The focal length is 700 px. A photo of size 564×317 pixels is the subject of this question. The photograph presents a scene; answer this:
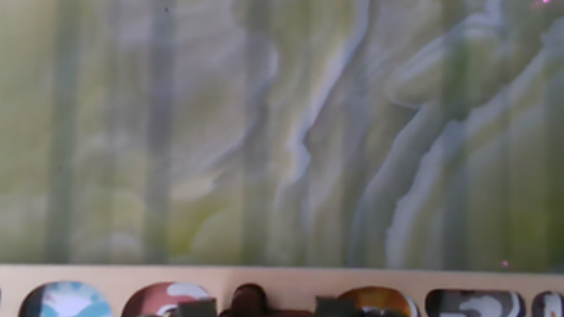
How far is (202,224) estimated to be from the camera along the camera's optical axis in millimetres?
290

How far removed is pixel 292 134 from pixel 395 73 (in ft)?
0.161

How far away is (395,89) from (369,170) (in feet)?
0.115

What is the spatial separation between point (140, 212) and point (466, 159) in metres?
0.135

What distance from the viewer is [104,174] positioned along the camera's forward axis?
29.2 cm

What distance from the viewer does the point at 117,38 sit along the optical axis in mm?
293

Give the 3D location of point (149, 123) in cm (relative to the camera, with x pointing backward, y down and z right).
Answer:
(-29.1, -1.5, -5.5)

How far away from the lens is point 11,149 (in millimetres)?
293

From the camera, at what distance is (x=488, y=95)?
0.287 m

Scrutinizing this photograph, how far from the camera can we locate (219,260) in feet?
0.949

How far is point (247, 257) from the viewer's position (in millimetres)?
289

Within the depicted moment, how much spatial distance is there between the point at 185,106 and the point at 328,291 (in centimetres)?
9.5

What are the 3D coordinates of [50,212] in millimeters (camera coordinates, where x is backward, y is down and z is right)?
(-292, 22, -96)

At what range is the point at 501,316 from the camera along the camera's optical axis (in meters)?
0.281

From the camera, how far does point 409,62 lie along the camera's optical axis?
287 mm

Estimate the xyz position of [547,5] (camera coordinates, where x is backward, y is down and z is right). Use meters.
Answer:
(-0.286, -0.063, 0.109)

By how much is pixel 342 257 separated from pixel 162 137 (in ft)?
0.291
